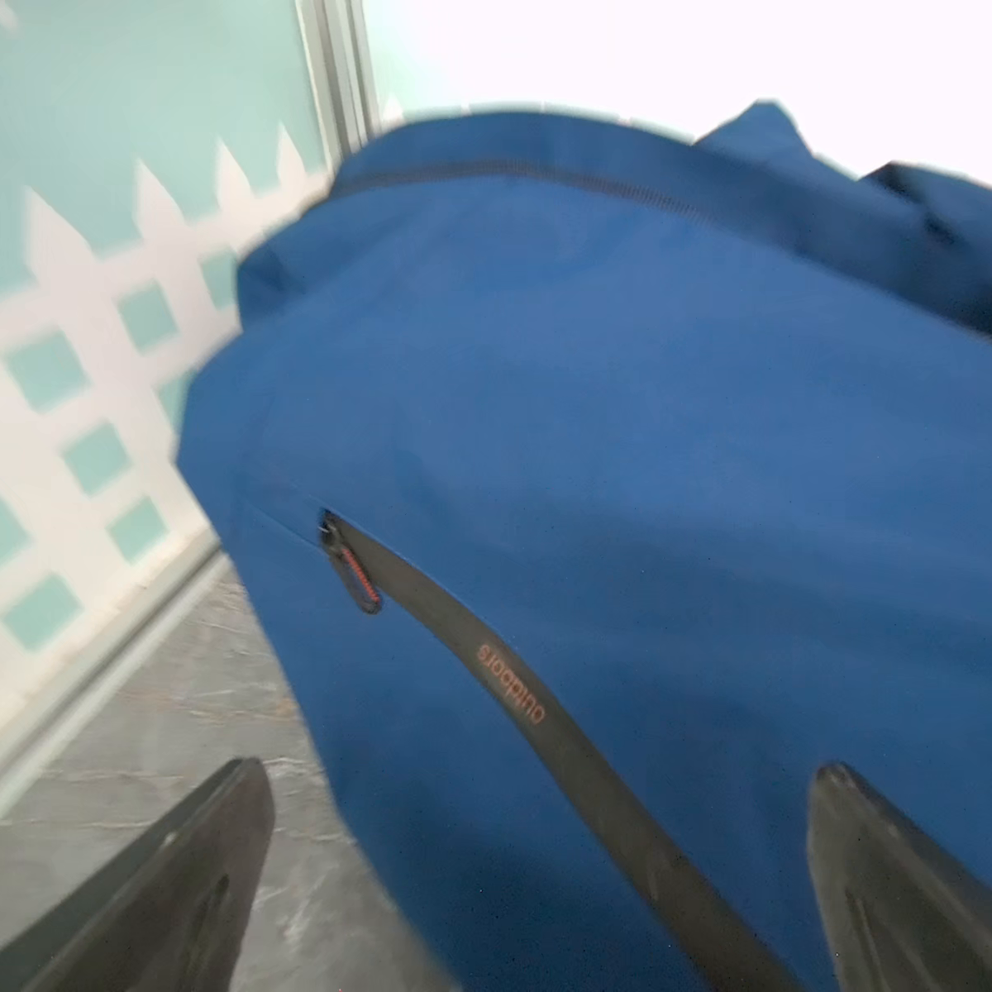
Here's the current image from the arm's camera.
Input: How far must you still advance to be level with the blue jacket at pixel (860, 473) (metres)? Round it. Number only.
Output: 0.06
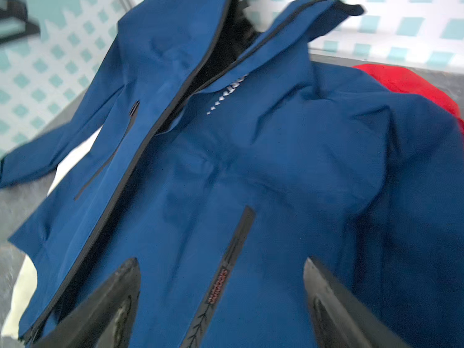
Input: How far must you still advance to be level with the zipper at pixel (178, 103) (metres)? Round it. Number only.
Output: 0.19
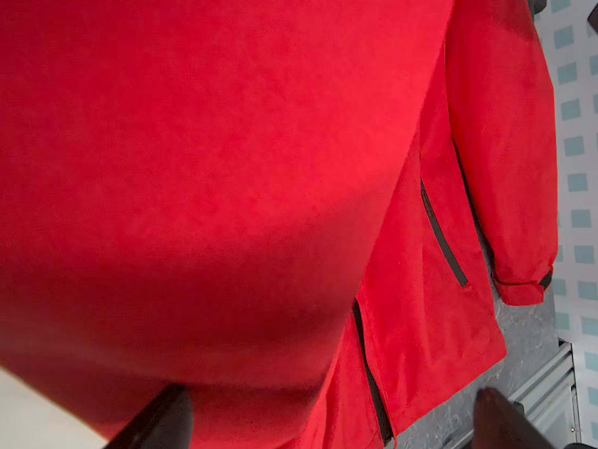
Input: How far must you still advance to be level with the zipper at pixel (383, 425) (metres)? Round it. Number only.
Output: 0.16
